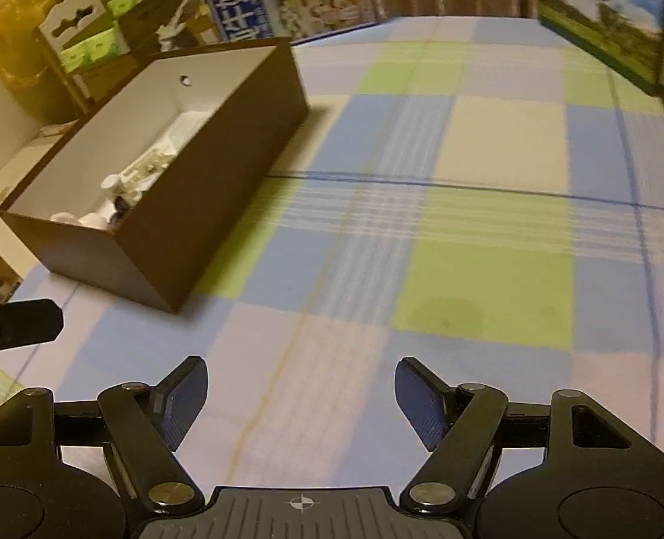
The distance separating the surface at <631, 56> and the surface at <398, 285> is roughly 472 mm.
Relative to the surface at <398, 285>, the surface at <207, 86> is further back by 222 mm.
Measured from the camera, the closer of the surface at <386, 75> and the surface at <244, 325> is the surface at <244, 325>.
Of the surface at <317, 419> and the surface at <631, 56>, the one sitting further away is the surface at <631, 56>.
